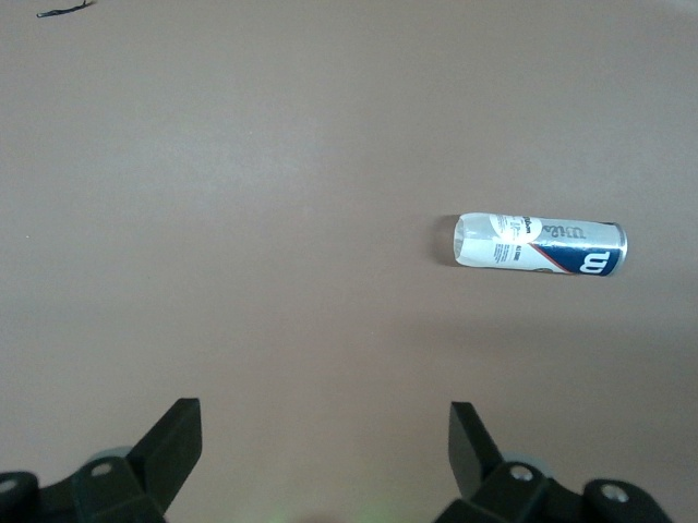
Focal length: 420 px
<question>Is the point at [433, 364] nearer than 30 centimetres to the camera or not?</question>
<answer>no</answer>
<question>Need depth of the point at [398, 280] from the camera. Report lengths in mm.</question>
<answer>around 640 millimetres</answer>
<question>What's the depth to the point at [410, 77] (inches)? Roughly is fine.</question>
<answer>around 24 inches</answer>
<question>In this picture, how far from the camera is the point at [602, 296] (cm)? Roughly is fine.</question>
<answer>around 63 centimetres</answer>
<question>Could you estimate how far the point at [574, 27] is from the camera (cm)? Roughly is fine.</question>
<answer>around 58 centimetres</answer>
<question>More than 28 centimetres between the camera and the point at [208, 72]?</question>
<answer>yes</answer>
